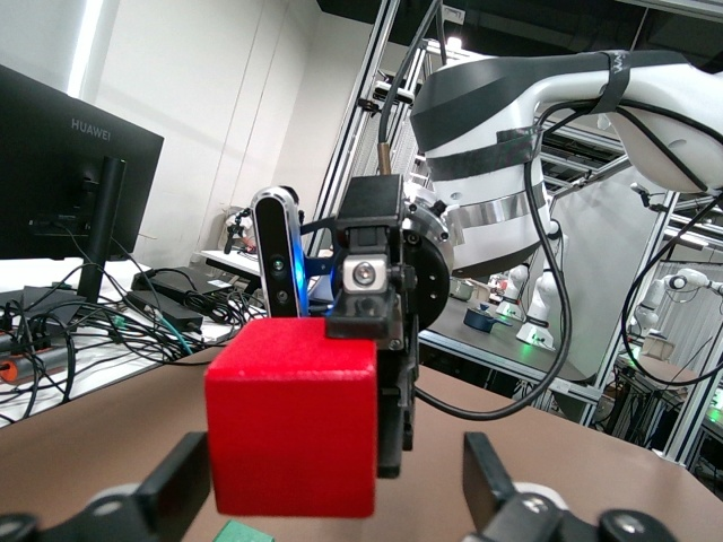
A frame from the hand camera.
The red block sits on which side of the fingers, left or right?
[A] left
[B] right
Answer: [A]
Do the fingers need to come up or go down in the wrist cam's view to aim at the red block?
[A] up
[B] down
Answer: [A]
